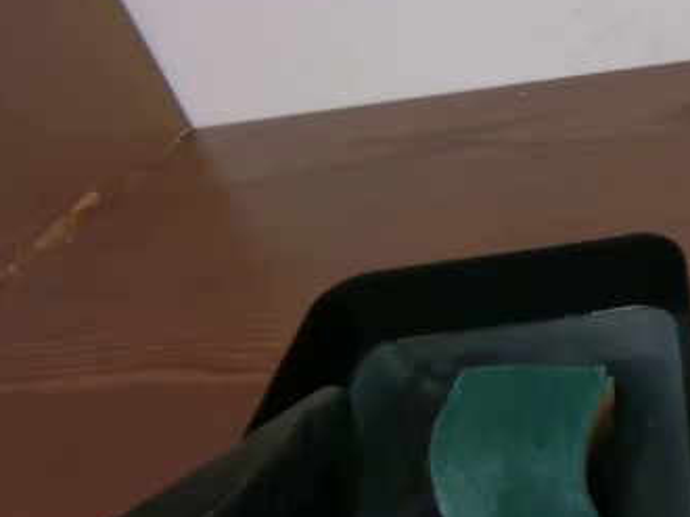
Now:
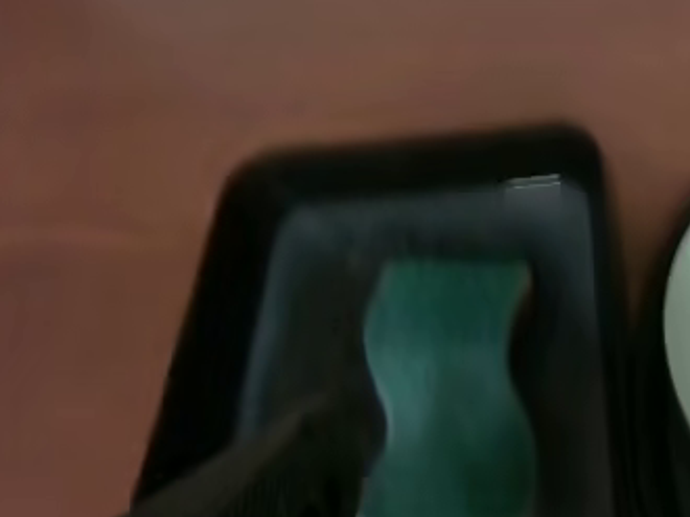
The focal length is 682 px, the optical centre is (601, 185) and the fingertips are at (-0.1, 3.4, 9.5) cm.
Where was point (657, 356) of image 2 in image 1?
out of view
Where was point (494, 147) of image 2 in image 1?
[573, 253]
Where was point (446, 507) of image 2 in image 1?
out of view
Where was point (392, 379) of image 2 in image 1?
[455, 492]
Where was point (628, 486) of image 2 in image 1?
out of view
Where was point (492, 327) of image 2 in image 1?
[569, 432]
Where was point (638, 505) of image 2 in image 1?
out of view
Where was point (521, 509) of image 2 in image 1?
out of view
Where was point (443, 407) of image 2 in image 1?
[510, 515]
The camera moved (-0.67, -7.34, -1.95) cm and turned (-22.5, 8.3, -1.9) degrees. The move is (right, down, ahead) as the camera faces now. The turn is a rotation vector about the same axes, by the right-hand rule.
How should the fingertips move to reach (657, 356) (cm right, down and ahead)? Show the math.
Match in image 1: out of view, so can't triangulate
Depth: about 29.5 cm
Right of the camera = (x - centre x) * depth / focal length = (657 - 601) * 29.5 / 682 = 2.4 cm
Down from the camera = (y - centre y) * depth / focal length = (356 - 185) * 29.5 / 682 = 7.4 cm
From the fingertips = (right, down, depth) - fingertips = (2.4, 7.4, 29.5) - (-0.1, 3.4, 9.5) = (2.5, 4.0, 20.0) cm
Between the fingers? no
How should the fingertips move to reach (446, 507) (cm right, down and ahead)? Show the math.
Match in image 1: out of view, so can't triangulate
Depth: about 24.9 cm
Right of the camera = (x - centre x) * depth / focal length = (446 - 601) * 24.9 / 682 = -5.7 cm
Down from the camera = (y - centre y) * depth / focal length = (507 - 185) * 24.9 / 682 = 11.8 cm
From the fingertips = (right, down, depth) - fingertips = (-5.7, 11.8, 24.9) - (-0.1, 3.4, 9.5) = (-5.6, 8.4, 15.4) cm
Between the fingers? no
